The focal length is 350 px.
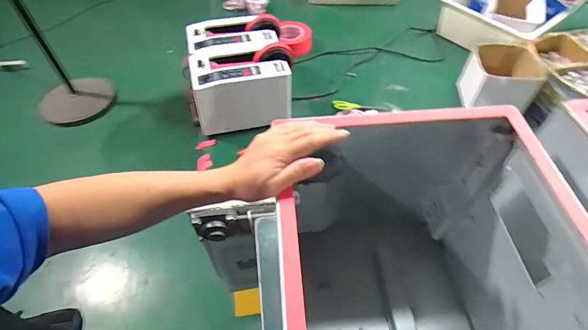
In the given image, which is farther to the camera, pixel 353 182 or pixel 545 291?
pixel 353 182

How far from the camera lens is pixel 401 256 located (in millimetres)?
642

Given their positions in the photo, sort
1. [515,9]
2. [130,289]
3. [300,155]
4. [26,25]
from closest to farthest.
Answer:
[300,155], [515,9], [130,289], [26,25]

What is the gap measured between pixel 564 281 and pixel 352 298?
0.340 meters

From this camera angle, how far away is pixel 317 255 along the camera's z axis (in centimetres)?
61.2

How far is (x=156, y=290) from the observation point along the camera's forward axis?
1.427 meters

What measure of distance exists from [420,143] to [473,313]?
278 millimetres

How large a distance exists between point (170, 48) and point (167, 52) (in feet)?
0.391

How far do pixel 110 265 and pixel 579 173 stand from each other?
1518mm

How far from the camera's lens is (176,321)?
4.672 feet

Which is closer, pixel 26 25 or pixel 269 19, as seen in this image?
pixel 269 19

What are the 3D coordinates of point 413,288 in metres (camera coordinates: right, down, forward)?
(0.222, 0.230, 0.643)

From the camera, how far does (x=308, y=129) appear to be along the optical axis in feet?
1.224

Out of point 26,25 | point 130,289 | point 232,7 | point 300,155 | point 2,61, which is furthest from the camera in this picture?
point 2,61

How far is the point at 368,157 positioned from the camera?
53.1 cm

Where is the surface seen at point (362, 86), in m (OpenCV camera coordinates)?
(0.194, -0.222, 0.980)

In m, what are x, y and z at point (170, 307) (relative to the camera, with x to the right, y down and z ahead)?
(-0.510, 0.588, 1.429)

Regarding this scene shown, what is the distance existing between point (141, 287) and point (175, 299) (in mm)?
158

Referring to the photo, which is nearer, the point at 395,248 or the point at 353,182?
the point at 353,182

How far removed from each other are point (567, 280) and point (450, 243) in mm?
230

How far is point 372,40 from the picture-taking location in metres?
1.168

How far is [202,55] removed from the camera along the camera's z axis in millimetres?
790

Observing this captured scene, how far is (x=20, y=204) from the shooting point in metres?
0.309
